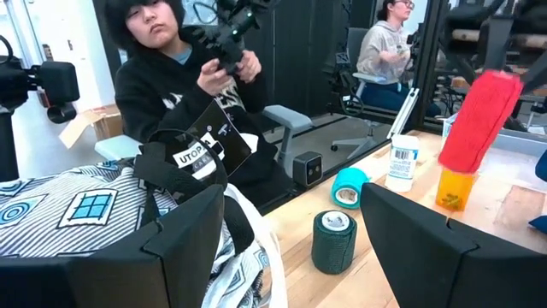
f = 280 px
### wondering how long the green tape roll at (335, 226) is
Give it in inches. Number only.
2.6

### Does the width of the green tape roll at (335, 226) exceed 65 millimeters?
No.

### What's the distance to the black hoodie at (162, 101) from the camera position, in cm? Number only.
65.6

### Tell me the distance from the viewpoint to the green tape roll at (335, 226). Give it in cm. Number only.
28.7

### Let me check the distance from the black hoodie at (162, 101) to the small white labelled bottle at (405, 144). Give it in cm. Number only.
53.1

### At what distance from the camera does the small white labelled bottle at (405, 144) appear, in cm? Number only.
44.0

